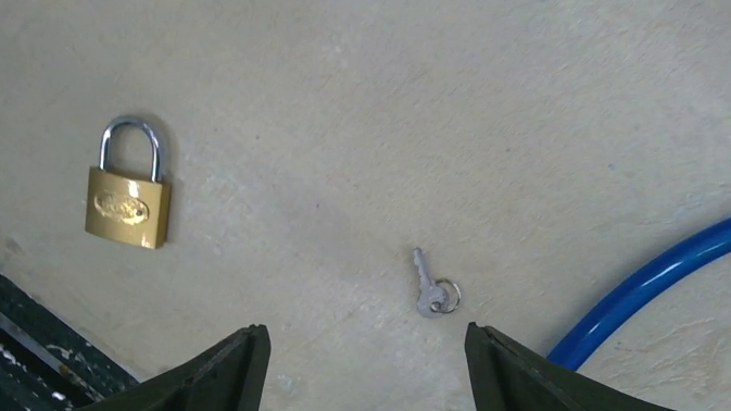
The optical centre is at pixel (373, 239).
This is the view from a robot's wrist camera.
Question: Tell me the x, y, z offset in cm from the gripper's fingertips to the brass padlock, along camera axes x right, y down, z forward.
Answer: -11.0, -4.5, 6.3

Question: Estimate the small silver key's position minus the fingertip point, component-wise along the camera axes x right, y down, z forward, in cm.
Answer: 2.9, -0.1, 6.3

